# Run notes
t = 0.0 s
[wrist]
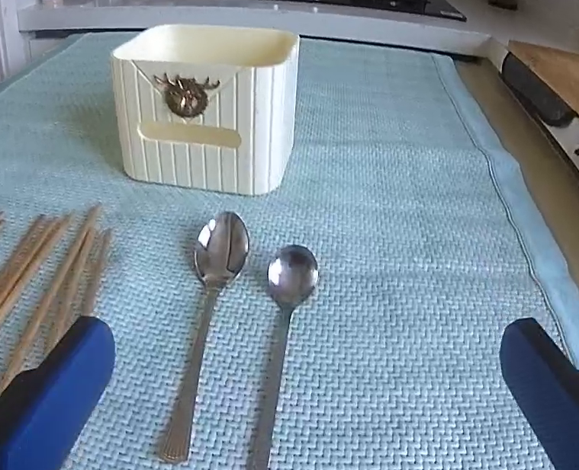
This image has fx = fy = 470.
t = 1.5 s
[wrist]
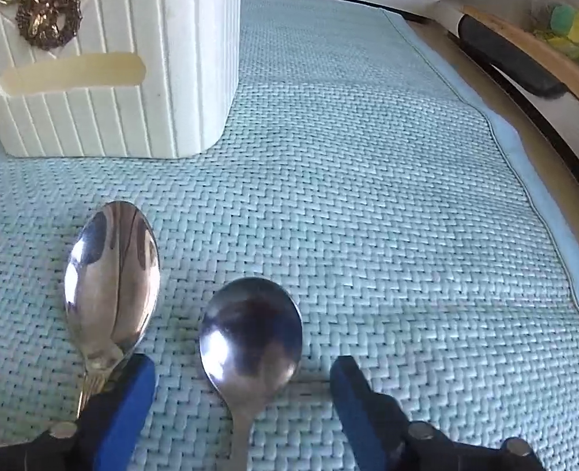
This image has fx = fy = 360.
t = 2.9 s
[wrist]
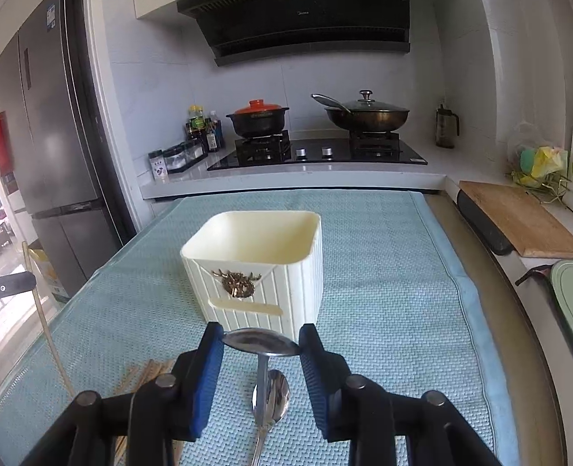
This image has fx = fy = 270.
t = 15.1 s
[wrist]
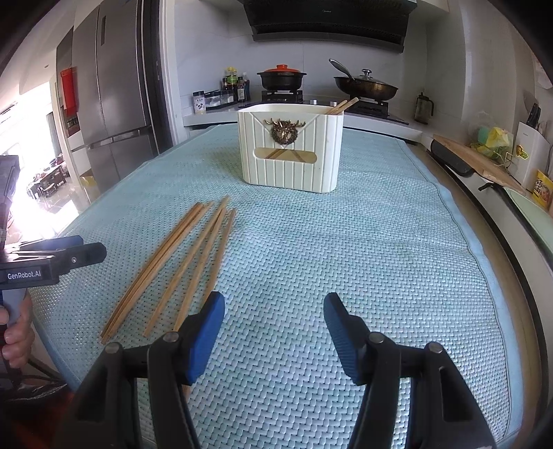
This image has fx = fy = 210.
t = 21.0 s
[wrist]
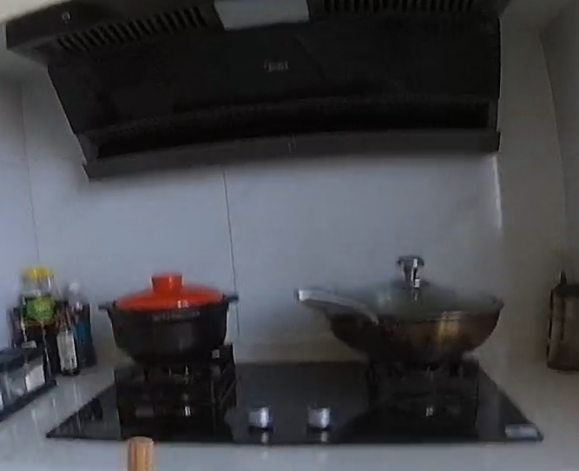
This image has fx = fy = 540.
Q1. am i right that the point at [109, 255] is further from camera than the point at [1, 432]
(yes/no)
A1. yes

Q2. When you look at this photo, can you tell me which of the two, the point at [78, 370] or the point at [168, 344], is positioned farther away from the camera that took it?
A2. the point at [78, 370]

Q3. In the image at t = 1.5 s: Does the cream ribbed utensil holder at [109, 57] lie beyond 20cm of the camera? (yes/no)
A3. no

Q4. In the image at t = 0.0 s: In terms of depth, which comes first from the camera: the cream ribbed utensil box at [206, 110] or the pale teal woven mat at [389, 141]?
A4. the cream ribbed utensil box

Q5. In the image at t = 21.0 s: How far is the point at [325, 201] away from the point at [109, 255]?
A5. 50.8cm

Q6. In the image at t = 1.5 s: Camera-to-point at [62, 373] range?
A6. 10.6cm

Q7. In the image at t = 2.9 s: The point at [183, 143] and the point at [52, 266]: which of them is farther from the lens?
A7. the point at [52, 266]

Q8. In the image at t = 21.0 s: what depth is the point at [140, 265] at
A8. 119.4cm

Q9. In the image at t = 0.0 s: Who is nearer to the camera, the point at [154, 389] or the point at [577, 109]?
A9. the point at [154, 389]

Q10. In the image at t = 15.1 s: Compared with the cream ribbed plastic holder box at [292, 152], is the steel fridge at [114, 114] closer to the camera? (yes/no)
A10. no

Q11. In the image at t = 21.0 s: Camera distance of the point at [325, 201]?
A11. 116.7cm

